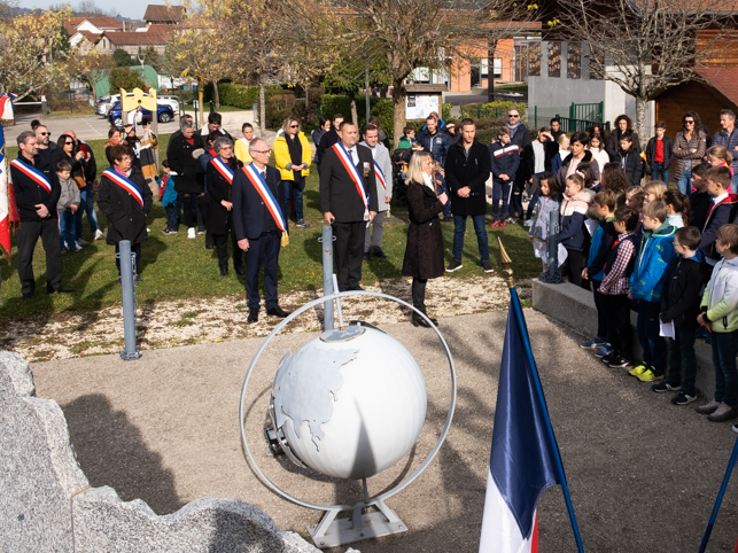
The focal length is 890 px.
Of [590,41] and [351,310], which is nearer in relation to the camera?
[351,310]

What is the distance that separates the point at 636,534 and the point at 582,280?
16.2ft

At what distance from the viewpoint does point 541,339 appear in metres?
9.52

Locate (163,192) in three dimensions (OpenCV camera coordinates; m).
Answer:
(-3.59, -1.48, 15.91)

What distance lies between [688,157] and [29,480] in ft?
43.4

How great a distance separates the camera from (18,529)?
358cm

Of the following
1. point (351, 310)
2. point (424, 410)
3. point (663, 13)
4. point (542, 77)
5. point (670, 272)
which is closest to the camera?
point (424, 410)

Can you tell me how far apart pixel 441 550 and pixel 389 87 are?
36.8 metres

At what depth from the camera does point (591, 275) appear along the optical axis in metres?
8.92

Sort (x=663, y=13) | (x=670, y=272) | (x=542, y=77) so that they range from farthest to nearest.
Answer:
1. (x=542, y=77)
2. (x=663, y=13)
3. (x=670, y=272)

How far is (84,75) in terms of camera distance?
221ft

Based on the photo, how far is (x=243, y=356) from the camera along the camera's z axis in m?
9.41

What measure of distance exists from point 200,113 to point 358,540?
135ft

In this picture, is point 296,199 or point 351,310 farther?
point 296,199

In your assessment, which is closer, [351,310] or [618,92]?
[351,310]

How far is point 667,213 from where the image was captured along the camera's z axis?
786 cm

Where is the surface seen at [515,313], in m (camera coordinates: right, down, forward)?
(0.66, 0.17, 3.91)

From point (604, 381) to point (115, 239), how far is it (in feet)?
23.0

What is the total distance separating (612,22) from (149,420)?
19693 mm

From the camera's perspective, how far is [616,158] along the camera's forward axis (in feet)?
48.6

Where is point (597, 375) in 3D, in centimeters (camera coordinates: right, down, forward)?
(219, 95, 834)

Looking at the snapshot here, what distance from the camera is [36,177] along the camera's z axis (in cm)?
1177

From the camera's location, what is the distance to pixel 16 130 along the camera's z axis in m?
44.6
